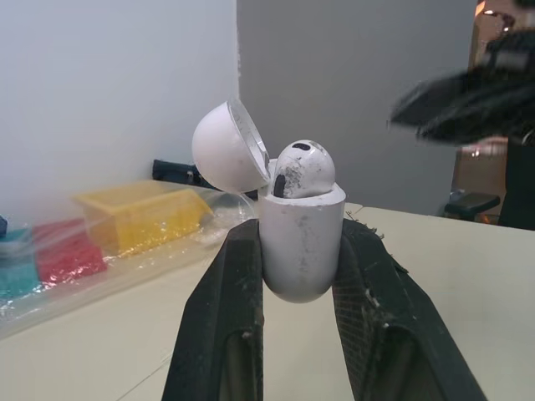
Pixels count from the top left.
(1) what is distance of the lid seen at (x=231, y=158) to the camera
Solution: around 3.0in
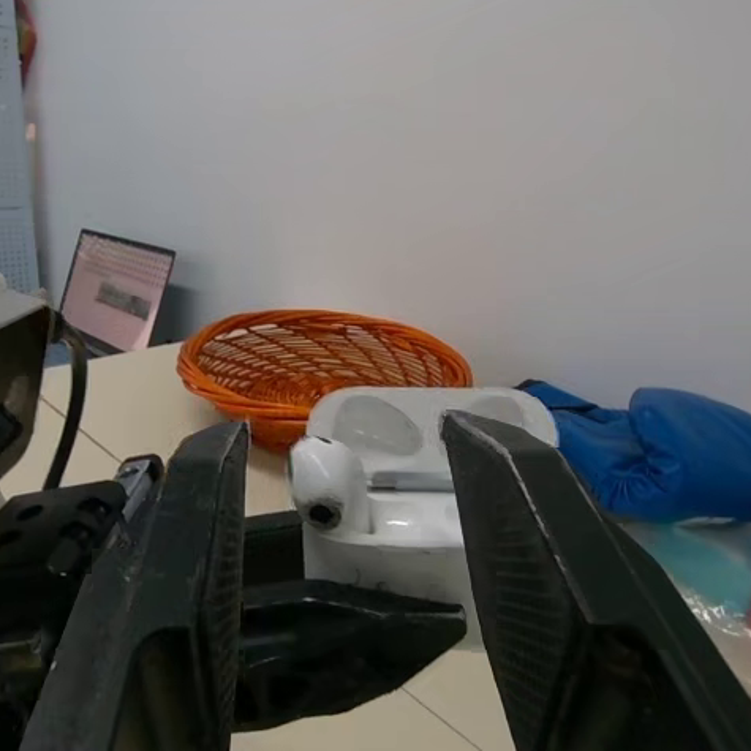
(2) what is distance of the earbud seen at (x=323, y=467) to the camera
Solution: around 4.7in
